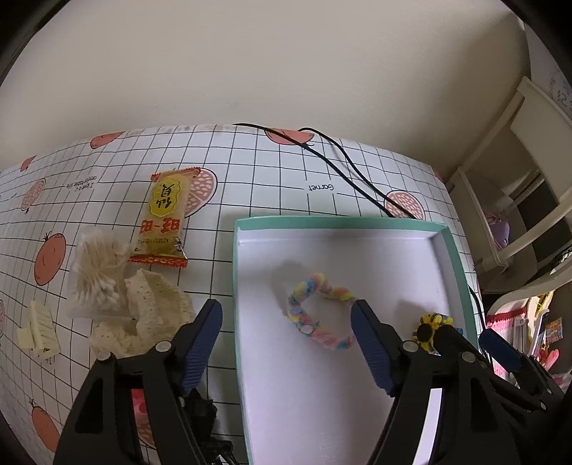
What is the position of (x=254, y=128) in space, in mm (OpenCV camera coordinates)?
(-44, -162, 276)

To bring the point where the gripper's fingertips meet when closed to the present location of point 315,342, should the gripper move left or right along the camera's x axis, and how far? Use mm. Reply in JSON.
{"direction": "right", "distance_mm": 24}

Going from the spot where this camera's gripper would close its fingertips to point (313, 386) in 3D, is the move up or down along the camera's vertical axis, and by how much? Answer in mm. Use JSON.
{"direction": "down", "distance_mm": 76}

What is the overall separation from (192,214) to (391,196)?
0.773 ft

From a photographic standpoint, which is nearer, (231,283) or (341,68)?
(231,283)

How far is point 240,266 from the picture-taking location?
7.16 inches

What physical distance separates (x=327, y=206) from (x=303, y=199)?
0.026m

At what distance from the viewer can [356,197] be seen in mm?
242

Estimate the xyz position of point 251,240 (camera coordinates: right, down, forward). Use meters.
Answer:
(-0.030, -0.004, 0.191)

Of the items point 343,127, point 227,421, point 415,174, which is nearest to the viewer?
point 227,421

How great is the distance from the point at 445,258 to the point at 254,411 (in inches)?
9.68

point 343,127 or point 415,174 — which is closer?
point 415,174

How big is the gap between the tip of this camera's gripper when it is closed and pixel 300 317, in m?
0.035

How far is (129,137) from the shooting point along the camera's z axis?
248 millimetres

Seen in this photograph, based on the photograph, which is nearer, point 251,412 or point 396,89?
point 251,412

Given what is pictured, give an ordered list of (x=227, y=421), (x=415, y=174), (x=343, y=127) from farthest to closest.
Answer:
(x=343, y=127)
(x=415, y=174)
(x=227, y=421)

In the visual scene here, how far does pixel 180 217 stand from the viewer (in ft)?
0.562

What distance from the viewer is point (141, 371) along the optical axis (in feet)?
0.187

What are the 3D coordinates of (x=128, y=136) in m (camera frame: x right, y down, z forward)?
(-0.246, -0.171, 0.249)

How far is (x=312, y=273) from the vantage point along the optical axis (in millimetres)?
188

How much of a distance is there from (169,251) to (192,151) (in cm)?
14.8

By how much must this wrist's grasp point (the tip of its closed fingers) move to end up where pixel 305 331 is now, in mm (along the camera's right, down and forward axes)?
(15, 30, 24)

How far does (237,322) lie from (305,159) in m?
0.204

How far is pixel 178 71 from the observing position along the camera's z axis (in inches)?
8.69

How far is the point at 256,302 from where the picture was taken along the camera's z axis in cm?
17.1

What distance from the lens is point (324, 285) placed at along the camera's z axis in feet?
0.574

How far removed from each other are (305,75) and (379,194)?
198 mm
